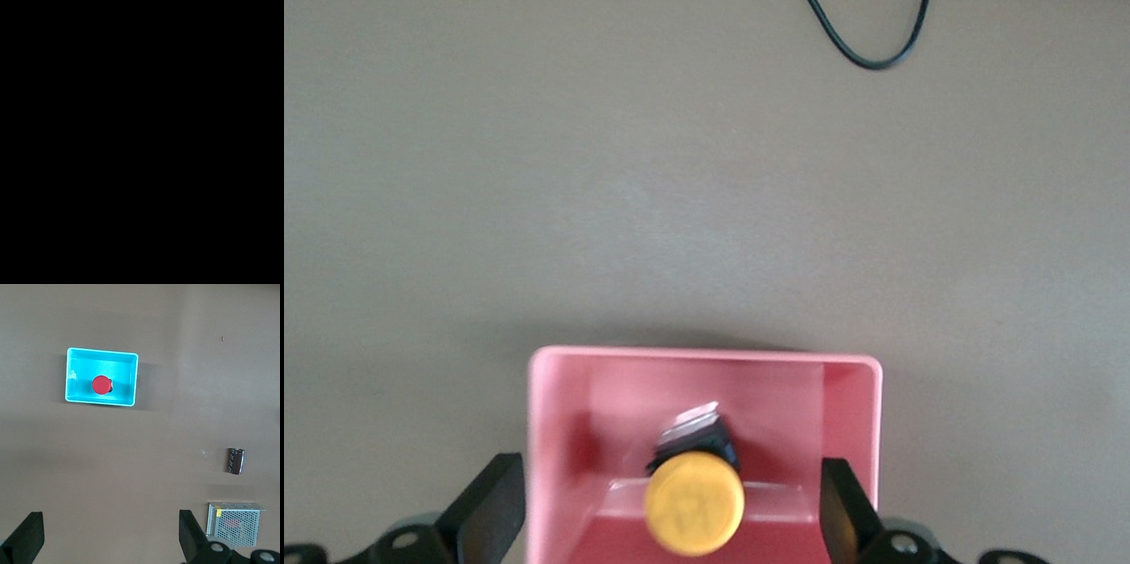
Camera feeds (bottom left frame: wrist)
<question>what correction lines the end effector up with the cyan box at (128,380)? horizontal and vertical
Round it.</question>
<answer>Needs 1 cm to the right and 14 cm up to point at the cyan box at (128,380).</answer>
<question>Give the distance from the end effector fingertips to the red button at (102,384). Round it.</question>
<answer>My estimate: 34 cm.</answer>
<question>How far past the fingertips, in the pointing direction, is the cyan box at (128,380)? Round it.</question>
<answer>39 cm ahead.</answer>
